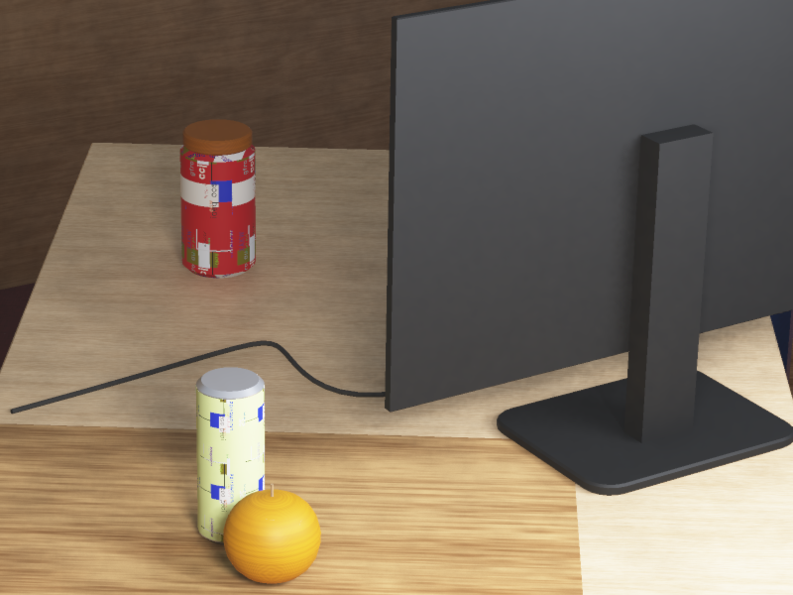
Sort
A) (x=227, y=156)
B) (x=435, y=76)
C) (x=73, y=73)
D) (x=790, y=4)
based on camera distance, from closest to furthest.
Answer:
(x=435, y=76) → (x=790, y=4) → (x=227, y=156) → (x=73, y=73)

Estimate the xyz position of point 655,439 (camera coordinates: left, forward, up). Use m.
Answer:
(-0.221, 2.204, -0.121)

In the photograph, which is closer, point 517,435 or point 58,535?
point 58,535

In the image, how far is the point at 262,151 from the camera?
288.5cm

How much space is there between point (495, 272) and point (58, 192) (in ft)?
9.550

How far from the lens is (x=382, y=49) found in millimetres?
5168

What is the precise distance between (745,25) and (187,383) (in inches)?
23.33

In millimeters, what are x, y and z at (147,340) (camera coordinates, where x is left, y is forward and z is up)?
(232, 2401, -40)

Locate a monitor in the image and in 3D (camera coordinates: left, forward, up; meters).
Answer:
[591, 219], at (-0.160, 2.116, 0.064)

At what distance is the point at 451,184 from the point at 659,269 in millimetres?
219

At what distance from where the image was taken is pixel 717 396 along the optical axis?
2.287 meters

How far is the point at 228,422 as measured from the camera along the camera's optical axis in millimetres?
1991

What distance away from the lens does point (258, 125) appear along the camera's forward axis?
5077mm

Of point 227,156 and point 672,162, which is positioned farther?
point 227,156

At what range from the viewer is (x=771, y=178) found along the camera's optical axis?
2.210 m

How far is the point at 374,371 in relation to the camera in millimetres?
2347

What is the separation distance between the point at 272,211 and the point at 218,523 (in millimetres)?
737

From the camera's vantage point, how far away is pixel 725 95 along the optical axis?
7.047 feet
